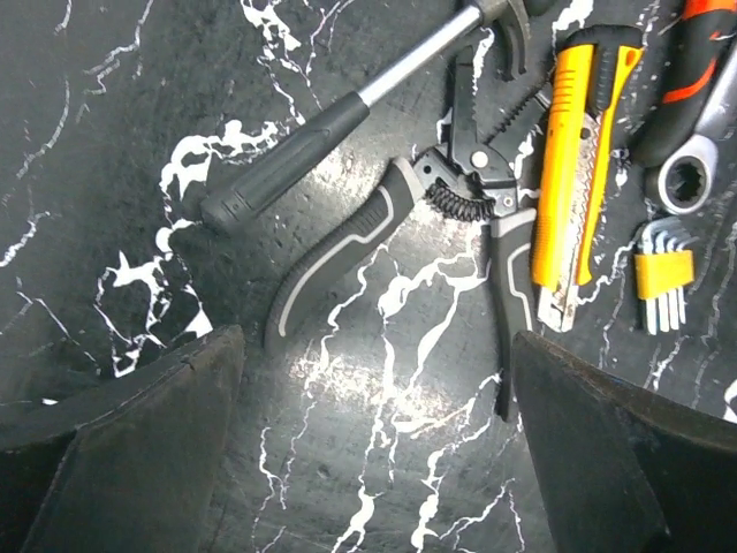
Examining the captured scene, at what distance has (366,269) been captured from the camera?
0.228 metres

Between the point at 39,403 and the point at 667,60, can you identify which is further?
the point at 667,60

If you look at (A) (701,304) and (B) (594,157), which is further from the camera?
(A) (701,304)

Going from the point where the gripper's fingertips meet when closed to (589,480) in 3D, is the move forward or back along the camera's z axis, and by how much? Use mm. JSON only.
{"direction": "back", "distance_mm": 57}

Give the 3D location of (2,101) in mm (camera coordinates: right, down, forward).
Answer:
(-140, -67, 193)

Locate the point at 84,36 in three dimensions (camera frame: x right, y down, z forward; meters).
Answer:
(-0.110, -0.093, 0.196)

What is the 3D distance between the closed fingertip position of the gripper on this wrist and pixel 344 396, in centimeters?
9.3

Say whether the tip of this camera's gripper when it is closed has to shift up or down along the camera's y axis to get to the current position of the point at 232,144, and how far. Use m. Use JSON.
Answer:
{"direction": "up", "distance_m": 0.074}

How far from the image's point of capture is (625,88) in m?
0.243

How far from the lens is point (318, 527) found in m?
0.239

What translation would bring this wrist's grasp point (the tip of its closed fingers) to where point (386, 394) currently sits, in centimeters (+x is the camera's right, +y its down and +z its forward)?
(0.7, 3.7, 8.8)

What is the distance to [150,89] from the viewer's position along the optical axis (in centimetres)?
20.2

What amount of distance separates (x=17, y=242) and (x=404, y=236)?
159mm

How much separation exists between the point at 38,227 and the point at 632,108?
276mm

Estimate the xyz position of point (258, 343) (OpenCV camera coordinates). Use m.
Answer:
(-0.049, 0.030, 0.223)

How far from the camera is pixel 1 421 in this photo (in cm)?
20.6

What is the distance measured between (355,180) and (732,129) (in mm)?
207

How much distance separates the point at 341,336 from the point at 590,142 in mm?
146

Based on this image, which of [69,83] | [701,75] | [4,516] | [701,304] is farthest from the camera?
[701,304]

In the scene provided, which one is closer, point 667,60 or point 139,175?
point 139,175

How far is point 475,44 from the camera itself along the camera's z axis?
0.742 ft

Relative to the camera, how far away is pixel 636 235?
254 mm

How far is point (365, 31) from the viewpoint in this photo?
21.6 cm

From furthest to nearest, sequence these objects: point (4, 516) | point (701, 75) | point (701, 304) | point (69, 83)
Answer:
point (701, 304)
point (701, 75)
point (69, 83)
point (4, 516)

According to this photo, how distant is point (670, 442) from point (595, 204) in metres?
0.185

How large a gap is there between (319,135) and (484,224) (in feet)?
0.289

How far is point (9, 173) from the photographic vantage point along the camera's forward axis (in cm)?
19.6
